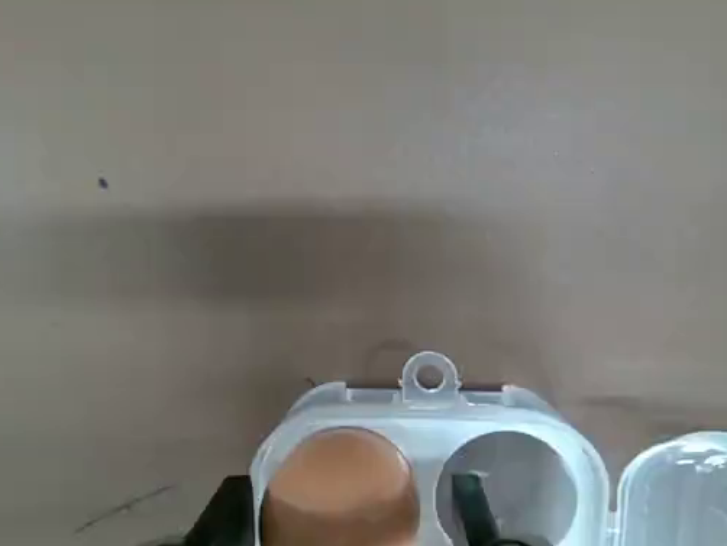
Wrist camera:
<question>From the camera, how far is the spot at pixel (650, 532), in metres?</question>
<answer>I'd say 0.153 m.</answer>
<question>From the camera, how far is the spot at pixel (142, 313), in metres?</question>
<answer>I'd say 0.189 m.</answer>
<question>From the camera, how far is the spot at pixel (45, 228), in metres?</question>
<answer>I'd say 0.188 m.</answer>
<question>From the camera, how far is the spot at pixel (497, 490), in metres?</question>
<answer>I'd say 0.163 m.</answer>
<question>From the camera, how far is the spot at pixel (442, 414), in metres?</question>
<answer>I'd say 0.154 m.</answer>
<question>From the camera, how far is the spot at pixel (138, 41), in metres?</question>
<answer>I'd say 0.180 m.</answer>
